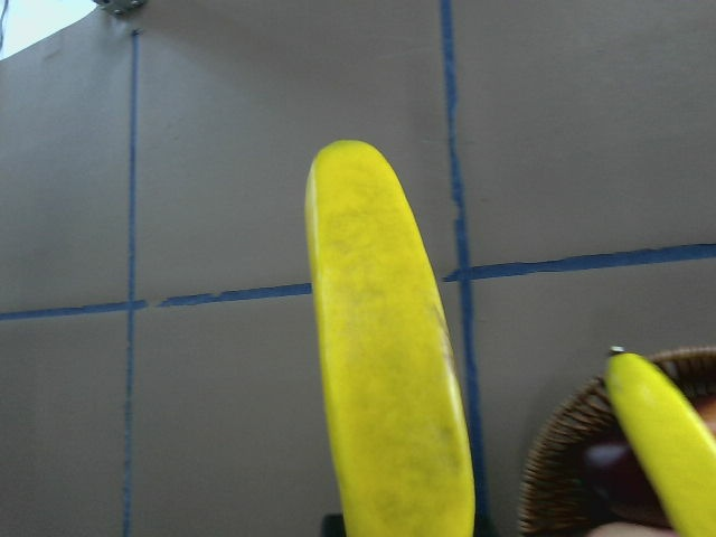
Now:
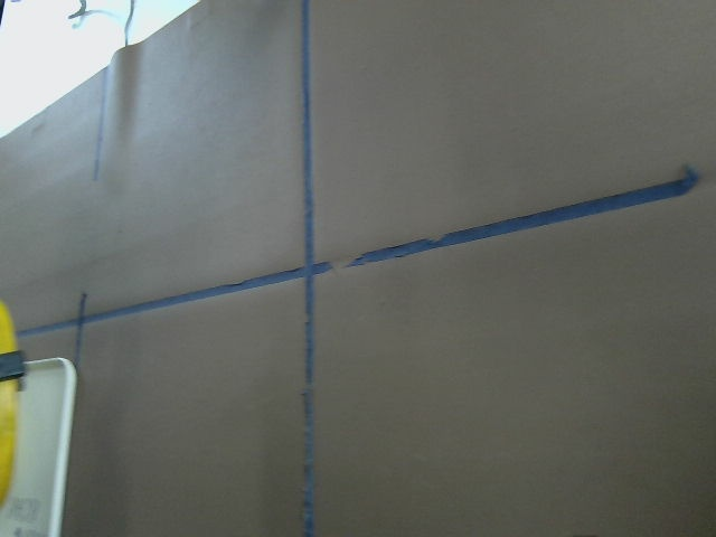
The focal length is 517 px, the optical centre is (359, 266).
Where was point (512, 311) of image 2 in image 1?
[257, 358]
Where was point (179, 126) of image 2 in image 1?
[36, 156]
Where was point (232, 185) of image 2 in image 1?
[76, 220]
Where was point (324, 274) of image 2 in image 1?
[141, 310]
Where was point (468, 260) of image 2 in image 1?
[234, 315]
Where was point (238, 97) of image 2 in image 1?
[84, 140]
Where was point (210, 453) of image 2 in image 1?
[56, 445]
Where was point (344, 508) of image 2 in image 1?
[144, 493]
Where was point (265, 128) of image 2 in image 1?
[103, 174]
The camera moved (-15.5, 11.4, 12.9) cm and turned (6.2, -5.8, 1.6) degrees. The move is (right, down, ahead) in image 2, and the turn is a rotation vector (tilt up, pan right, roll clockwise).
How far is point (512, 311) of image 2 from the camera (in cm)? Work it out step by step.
In image 1: (257, 358)
Lens distortion: small
With the camera's turn undone = (257, 358) rotated by (-6.2, 5.8, -1.6) degrees = (312, 417)
Shift in x = 312 - 512 = -200 px
Pixels from centre = 312 - 359 = -47 px
Depth = (focal length * move right - pixels from centre * move ahead) / shift = (517 * (-15.5) - (-47) * 12.9) / (-200) = (-8013.5 - (-606.3)) / (-200) = -7407.2 / (-200) = 37.0 cm
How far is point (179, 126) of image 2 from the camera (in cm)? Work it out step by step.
In image 1: (36, 156)
Lens distortion: small
With the camera's turn undone = (36, 156) rotated by (-6.2, 5.8, -1.6) degrees = (107, 225)
Shift in y = 225 - 126 = 99 px
Pixels from centre = 225 - 266 = -41 px
Depth = (focal length * move down - pixels from centre * move ahead) / shift = (517 * 11.4 - (-41) * 12.9) / 99 = (5893.8 - (-528.9)) / 99 = 6422.7 / 99 = 64.9 cm
